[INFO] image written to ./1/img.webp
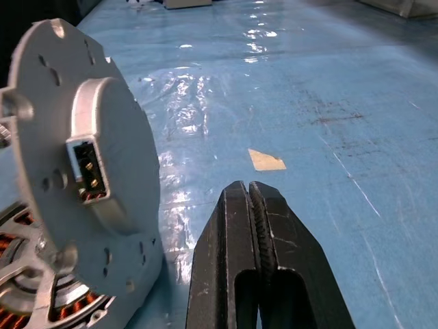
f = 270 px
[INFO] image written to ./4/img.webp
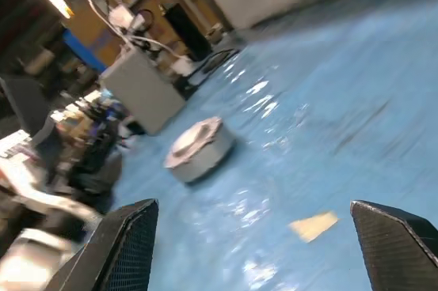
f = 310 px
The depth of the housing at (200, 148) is 0.36m.
